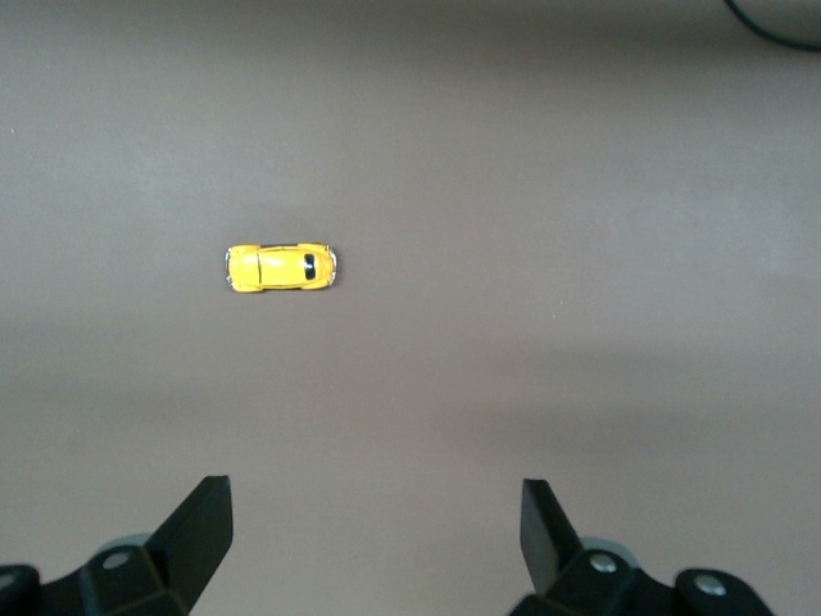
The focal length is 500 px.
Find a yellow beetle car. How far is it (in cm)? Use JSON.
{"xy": [289, 266], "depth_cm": 48.4}
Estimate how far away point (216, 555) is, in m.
0.14
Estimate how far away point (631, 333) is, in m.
0.53
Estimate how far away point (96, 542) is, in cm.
54.6
